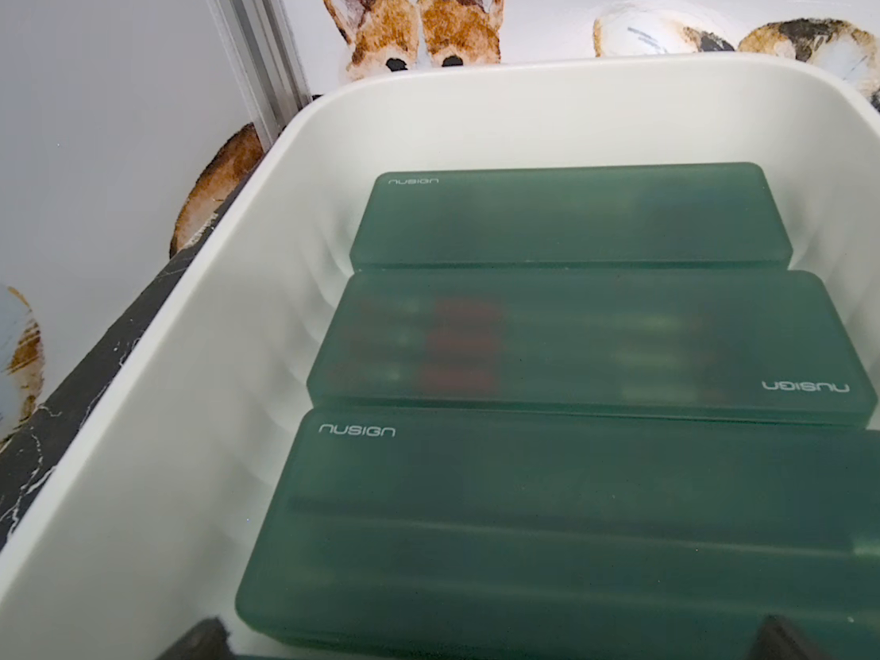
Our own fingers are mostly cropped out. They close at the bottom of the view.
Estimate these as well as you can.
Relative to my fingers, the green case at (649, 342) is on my right.
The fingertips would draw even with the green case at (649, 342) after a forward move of 0.113 m.
